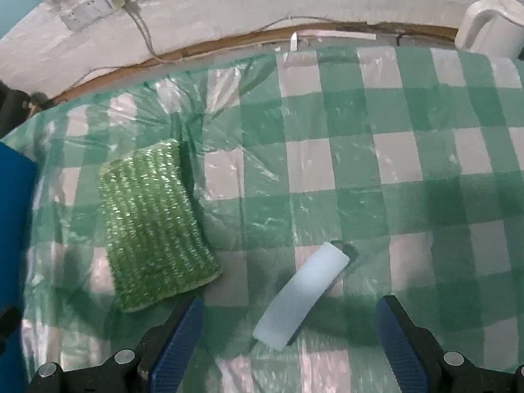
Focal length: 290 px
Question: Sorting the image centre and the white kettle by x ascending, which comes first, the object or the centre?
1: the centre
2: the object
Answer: 1: the centre

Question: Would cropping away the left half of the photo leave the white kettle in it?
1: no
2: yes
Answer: 2: yes

